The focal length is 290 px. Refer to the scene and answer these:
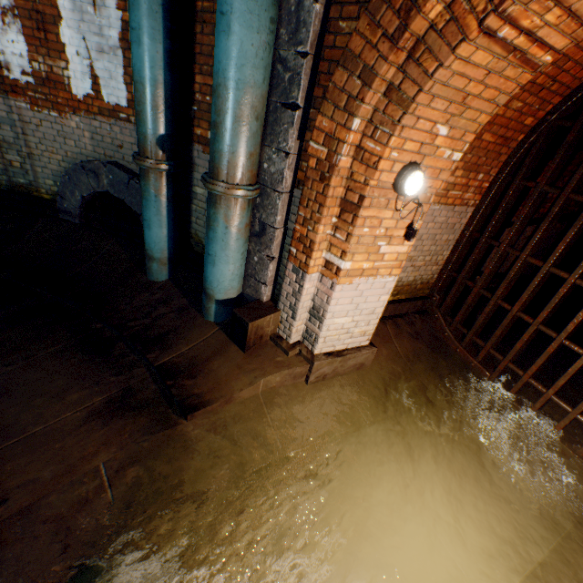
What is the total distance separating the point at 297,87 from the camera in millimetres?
2578

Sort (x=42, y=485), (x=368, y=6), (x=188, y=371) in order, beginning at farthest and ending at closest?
1. (x=188, y=371)
2. (x=42, y=485)
3. (x=368, y=6)

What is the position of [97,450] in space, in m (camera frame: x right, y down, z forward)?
(-1.71, 1.40, 2.57)

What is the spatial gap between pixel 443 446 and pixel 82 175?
6.40m

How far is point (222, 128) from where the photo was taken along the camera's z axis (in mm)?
2738

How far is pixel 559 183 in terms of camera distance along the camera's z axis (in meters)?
5.04

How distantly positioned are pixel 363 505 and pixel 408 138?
3.33m

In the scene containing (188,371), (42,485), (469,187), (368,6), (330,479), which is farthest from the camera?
(469,187)

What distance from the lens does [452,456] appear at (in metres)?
3.45

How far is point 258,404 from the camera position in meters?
3.31

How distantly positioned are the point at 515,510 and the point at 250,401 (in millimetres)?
3008

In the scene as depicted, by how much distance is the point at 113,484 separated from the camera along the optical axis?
242 cm

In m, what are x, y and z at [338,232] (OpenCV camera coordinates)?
(0.47, -0.59, 2.93)

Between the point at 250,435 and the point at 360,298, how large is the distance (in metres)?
1.90

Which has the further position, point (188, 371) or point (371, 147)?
point (188, 371)

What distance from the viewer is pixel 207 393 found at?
3.12 metres

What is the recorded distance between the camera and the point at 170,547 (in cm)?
228

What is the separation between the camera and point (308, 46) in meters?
2.41

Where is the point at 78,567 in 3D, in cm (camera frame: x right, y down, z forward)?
(-152, 198, 208)

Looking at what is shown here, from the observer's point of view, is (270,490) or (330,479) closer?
(270,490)

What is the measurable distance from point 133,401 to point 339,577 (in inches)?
95.4

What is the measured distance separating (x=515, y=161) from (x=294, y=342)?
3.86m

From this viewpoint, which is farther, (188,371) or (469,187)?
(469,187)
